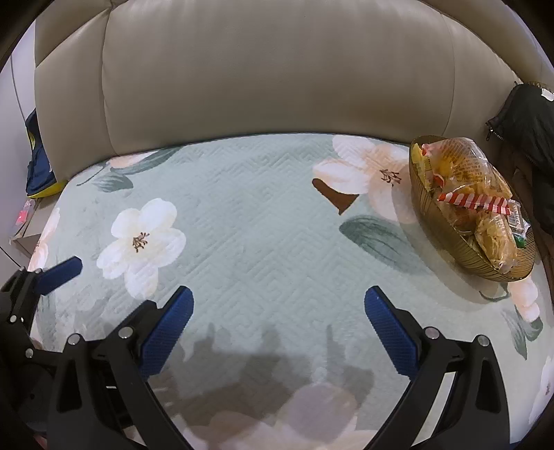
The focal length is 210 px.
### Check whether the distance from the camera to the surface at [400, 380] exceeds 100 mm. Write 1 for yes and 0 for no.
1

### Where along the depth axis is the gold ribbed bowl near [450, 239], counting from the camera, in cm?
17.2

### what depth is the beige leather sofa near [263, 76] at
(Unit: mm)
254

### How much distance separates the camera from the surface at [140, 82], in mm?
228

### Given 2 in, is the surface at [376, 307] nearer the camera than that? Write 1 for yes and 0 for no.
0

